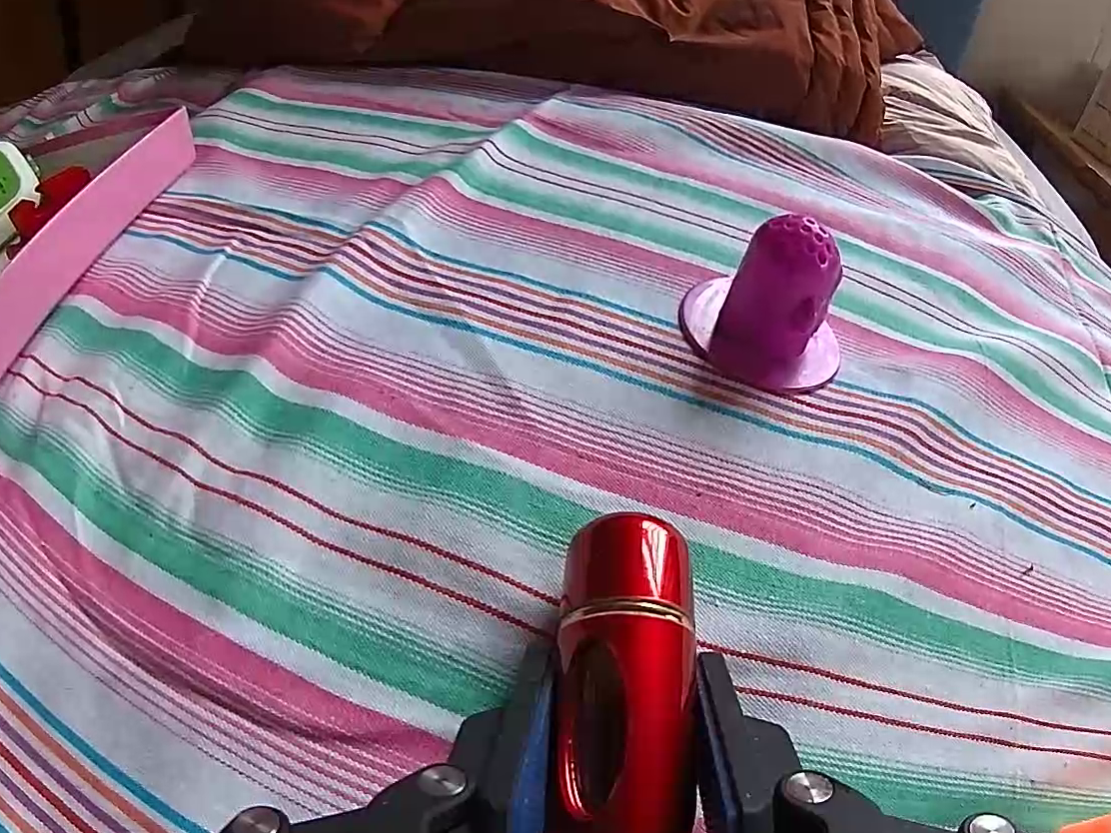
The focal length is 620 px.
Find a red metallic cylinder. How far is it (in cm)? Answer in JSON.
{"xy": [621, 811], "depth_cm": 9.2}
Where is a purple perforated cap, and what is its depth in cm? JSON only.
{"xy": [760, 329], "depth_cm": 18.2}
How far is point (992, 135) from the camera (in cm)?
40.4
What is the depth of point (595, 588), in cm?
11.3
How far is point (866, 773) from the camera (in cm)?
11.9
